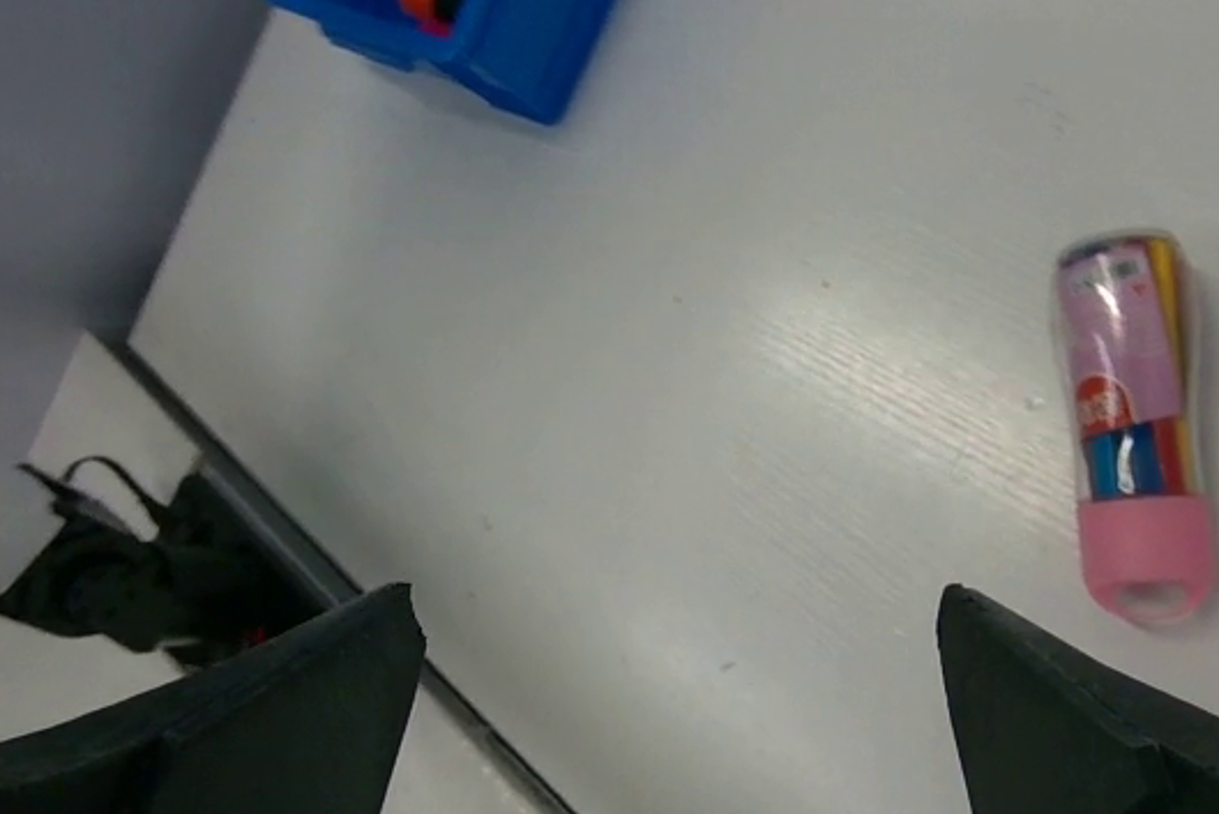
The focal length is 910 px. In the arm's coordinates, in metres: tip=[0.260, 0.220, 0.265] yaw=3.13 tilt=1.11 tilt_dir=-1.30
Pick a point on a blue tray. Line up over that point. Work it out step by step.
Blue tray: at (535, 8)
Going straight down, the gripper lands at: (1002, 631)
Error right in the image ≈ -0.196 m
Error up in the image ≈ 0.307 m
Image right, in the arm's axes = (cos(yaw), sin(yaw)) = (cos(3.13), sin(3.13)) = (-1.000, 0.012)
Image up, in the arm's axes = (-sin(yaw), cos(yaw)) = (-0.012, -1.000)
Move = error right × image right + error up × image up = -0.196 × (-1.000, 0.012) + 0.307 × (-0.012, -1.000) = (0.192, -0.309) m
New position = tip + move = (0.260, 0.220) + (0.192, -0.309) = (0.452, -0.089) m
Length of the move = √(0.192² + (-0.309)²) = 0.364 m
Lined up to begin with (within 0.02 m)? 0.364 ≥ 0.02, so no
